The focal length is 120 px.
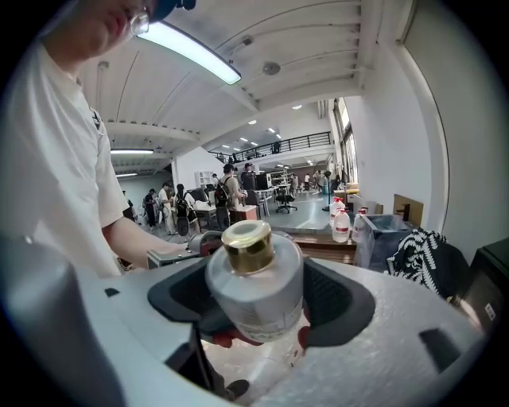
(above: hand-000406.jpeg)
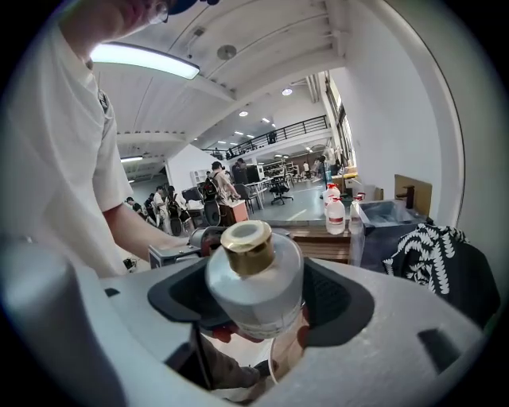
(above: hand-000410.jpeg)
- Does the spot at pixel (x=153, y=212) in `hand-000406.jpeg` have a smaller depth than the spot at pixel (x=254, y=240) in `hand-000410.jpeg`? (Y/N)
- N
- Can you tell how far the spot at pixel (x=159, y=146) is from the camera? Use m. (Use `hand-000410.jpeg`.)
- 2.93 meters
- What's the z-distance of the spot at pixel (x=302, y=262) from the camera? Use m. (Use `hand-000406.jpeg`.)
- 0.07 meters
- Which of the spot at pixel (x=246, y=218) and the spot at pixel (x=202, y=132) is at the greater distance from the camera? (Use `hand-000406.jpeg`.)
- The spot at pixel (x=202, y=132)
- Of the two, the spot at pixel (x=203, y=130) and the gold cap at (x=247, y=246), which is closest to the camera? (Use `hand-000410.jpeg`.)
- The gold cap at (x=247, y=246)
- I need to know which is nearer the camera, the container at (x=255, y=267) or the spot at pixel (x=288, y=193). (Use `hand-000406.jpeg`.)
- The container at (x=255, y=267)
